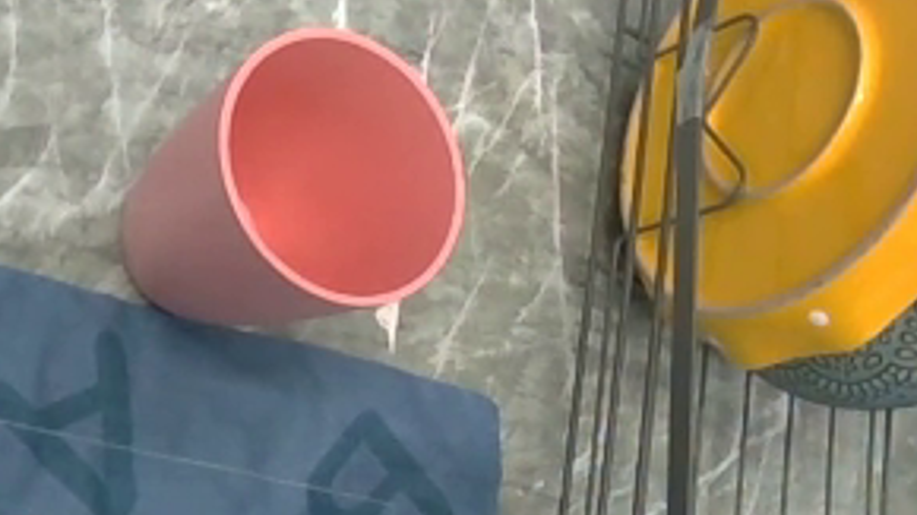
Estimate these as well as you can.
Operator: Were the pink cup at [308, 194] exchanged with an item placed at the very middle of the picture, in which direction, left or right, would the item be carried?
Robot: Left.
Operator: Which way should the camera pan to push the rack at [750, 453] further from the centre of the view, right or left?
Robot: Left.
Operator: Would the pink cup at [308, 194] survive a crop that discards the right half of the image?
Robot: Yes.
Operator: To spot the rack at [750, 453] near the end of an edge-to-edge sweep of the photo, should the sweep begin at the left or right edge?
Robot: Left.
